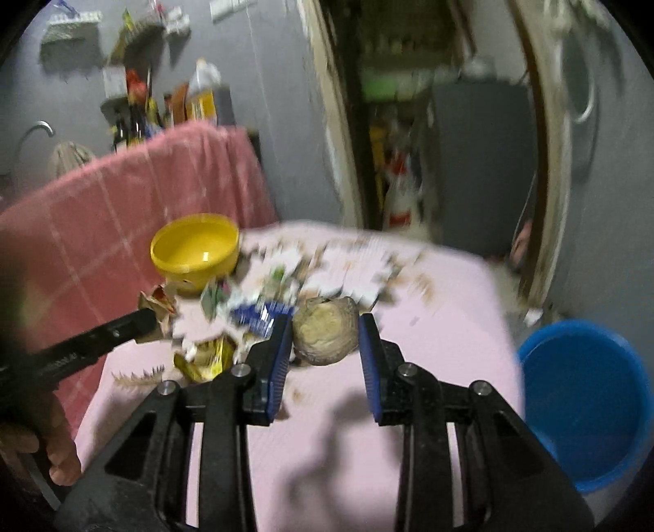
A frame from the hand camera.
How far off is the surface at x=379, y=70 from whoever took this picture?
147.0cm

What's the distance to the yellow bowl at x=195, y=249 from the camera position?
39.1cm

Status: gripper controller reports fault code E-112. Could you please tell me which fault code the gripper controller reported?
The gripper controller reported fault code E-112.

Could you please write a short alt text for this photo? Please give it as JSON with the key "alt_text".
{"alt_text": "Black gripper jaws reach toward a round, brownish object on a pale pink table scattered with wrappers and scraps, with a yellow bowl and a blue tub nearby."}

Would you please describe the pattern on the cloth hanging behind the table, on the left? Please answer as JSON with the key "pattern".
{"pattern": "a grid of pale lines"}

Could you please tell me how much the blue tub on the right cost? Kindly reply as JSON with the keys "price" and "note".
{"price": null, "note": "The photo does not show what the tub cost, so I cannot tell."}

